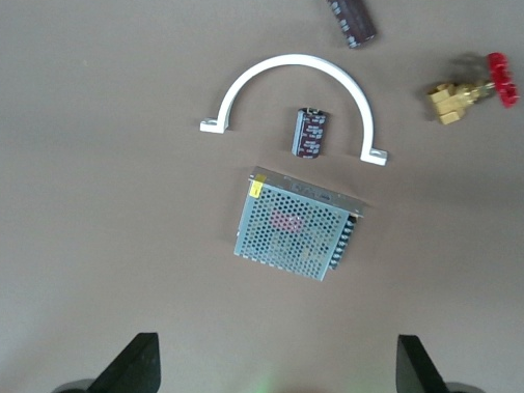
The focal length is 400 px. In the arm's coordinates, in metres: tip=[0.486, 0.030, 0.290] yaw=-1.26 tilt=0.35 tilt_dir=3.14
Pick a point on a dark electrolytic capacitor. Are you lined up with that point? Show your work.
Dark electrolytic capacitor: at (348, 9)
Where the gripper would land: (323, 148)
Error right in the image ≈ 0.024 m
Error up in the image ≈ 0.137 m
Image right, in the arm's axes = (cos(yaw), sin(yaw)) = (cos(-1.26), sin(-1.26)) = (0.306, -0.952)
Image up, in the arm's axes = (-sin(yaw), cos(yaw)) = (0.952, 0.306)
Move = error right * image right + error up * image up = 0.024 * (0.306, -0.952) + 0.137 * (0.952, 0.306) = (0.138, 0.019) m
Goal = tip + move = (0.486, 0.030) + (0.138, 0.019) = (0.624, 0.049) m
Length of the move = sqrt(0.138^2 + 0.019^2) = 0.139 m
Lined up (within 0.02 m)? 0.139 >= 0.02, so no
